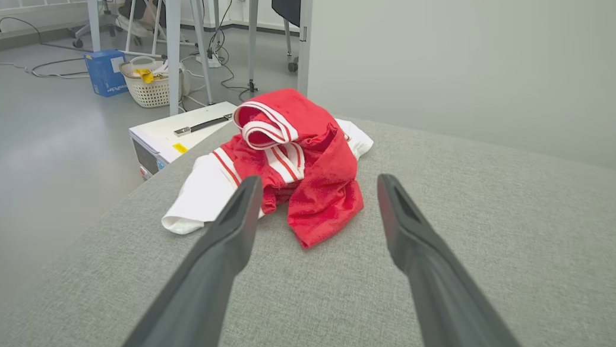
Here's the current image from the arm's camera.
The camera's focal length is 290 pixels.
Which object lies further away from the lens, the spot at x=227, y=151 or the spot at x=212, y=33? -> The spot at x=212, y=33.
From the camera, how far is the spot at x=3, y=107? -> 116.0 cm.
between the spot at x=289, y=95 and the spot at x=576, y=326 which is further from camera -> The spot at x=289, y=95.
